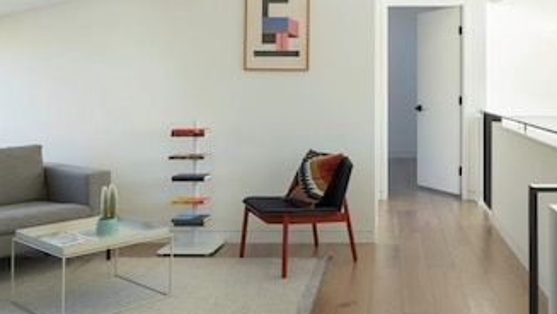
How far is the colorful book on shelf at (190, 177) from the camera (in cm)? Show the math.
Endpoints: (171, 177), (208, 177)
True size ≈ 27.0 cm
Size in the image = 208 - 171 = 37 px
Focal length ≈ 650 px
Distance = focal length × true size / size in the image = 650 × 27.0 / 37 = 474.3 cm
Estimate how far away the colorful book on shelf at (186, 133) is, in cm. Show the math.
Endpoints: (170, 132), (207, 132)
True size ≈ 27.6 cm
Size in the image = 207 - 170 = 37 px
Distance = focal length × true size / size in the image = 650 × 27.6 / 37 = 484.9 cm
